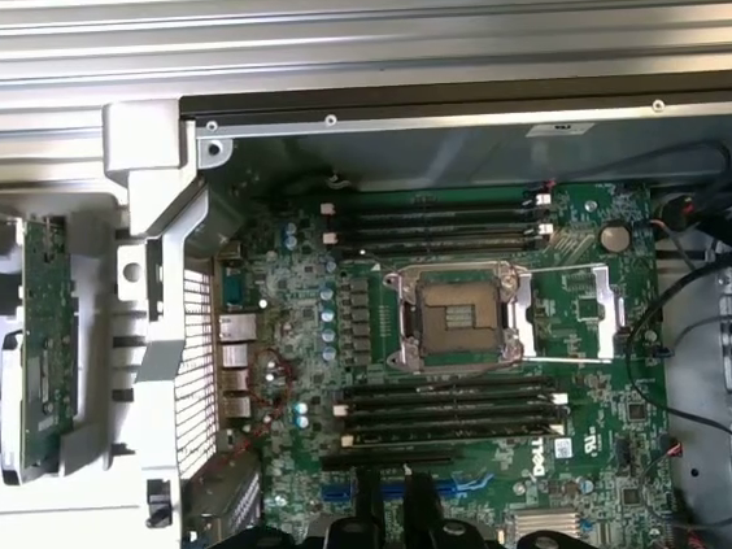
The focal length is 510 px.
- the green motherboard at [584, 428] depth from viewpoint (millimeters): 352
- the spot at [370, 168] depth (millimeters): 299
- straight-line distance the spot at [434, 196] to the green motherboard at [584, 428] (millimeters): 192
